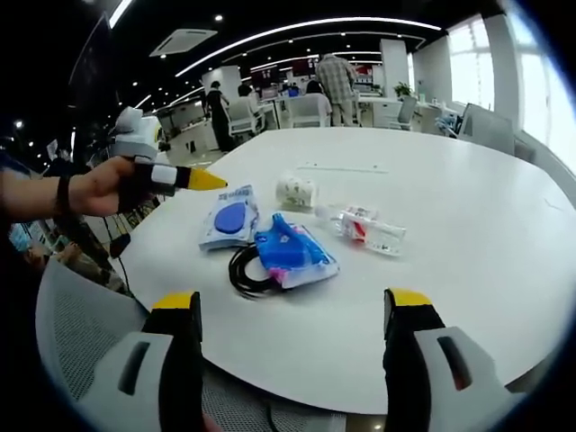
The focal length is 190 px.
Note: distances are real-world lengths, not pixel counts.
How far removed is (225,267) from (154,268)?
18.8 cm

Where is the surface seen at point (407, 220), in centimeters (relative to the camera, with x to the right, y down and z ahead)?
(23.3, 1.7, 33.4)

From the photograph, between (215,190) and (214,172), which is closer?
(215,190)

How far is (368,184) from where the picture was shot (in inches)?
18.32

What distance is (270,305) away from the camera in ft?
0.811

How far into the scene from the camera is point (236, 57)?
164.76 inches

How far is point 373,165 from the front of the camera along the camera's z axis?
1.818ft

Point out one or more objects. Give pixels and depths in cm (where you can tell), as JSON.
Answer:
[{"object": "light blue pouch", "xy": [229, 220], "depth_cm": 40.9}, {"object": "bright blue packet", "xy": [292, 252], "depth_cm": 27.2}, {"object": "coiled black cable", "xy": [241, 271]}, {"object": "white table", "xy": [468, 234]}, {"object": "clear plastic packet", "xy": [369, 229]}, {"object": "small white roll", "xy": [297, 191], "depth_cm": 40.1}]

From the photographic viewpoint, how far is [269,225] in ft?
1.289

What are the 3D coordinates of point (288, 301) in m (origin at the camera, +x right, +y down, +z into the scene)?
(-0.004, 0.126, 0.248)

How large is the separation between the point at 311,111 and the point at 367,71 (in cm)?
426.4

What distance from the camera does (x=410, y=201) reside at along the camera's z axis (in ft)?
1.248

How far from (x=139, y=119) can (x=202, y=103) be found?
6.092m

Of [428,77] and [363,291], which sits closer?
[363,291]

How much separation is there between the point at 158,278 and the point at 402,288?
0.441 m

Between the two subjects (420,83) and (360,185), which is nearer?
(360,185)

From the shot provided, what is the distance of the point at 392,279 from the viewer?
0.243 m

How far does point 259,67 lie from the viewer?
15.735 feet
